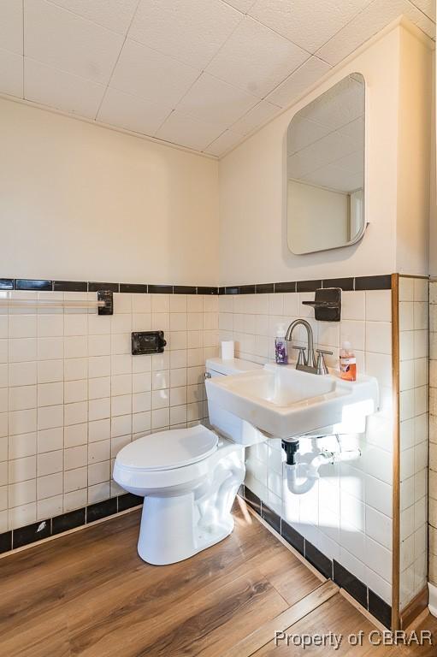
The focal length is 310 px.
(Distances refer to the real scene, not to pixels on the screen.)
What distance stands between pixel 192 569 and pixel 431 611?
0.96m

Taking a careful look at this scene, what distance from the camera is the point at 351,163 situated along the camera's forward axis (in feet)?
4.00

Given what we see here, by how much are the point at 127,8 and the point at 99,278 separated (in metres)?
1.07

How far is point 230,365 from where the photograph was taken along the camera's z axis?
5.63ft

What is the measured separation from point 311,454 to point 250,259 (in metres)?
1.07

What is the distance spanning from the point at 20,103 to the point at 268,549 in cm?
243

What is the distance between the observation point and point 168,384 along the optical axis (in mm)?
1856

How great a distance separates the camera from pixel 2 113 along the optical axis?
4.60ft

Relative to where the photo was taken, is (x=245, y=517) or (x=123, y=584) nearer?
(x=123, y=584)

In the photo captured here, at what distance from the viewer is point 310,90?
53.9 inches

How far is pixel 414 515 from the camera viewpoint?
3.81 ft

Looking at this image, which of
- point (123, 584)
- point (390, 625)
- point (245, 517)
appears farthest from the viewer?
point (245, 517)

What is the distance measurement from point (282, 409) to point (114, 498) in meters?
1.31

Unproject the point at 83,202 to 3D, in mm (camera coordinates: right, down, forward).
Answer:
(-703, -656, 1596)

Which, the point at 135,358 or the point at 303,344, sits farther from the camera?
the point at 135,358

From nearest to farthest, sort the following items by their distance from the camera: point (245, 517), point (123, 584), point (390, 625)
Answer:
point (390, 625) → point (123, 584) → point (245, 517)

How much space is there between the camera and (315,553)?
4.54ft

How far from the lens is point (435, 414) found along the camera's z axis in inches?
47.3

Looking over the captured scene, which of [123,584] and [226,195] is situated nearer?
[123,584]

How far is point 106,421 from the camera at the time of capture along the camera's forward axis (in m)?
1.67

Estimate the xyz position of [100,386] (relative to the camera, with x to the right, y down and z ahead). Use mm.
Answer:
(-636, 311, 1653)

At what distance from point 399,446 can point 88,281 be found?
1.58 meters

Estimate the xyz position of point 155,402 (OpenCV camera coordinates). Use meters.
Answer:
(-0.38, 0.44, 1.82)
